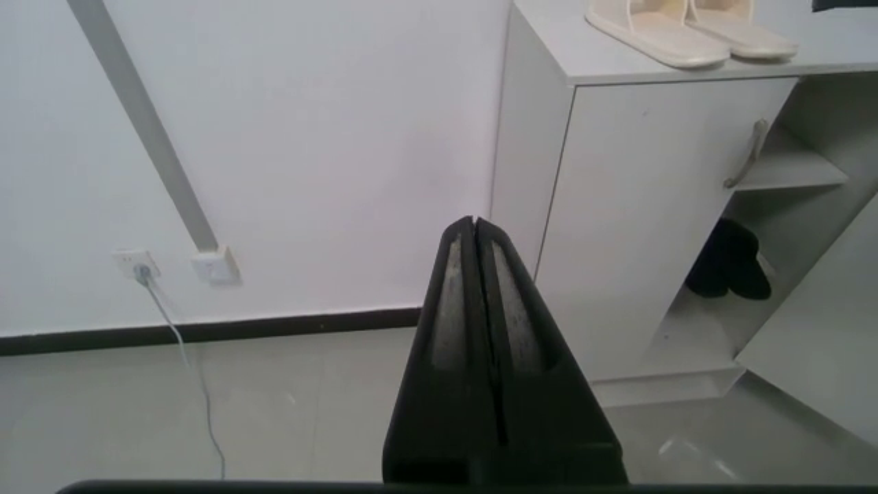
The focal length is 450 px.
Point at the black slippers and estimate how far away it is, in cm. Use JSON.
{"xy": [726, 261], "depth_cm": 85.4}
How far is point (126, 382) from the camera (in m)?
1.07
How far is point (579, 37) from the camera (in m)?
0.54
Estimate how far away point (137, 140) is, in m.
0.77
